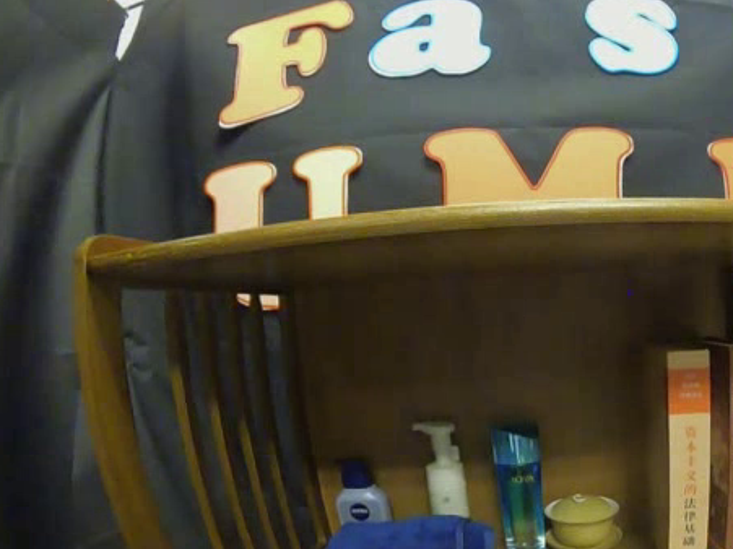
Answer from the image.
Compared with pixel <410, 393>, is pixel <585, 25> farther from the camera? yes
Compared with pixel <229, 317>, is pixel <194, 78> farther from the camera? yes
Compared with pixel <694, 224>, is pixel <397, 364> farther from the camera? yes
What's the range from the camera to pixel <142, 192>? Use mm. 1006 millimetres
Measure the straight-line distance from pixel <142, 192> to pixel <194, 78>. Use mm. 298 millimetres
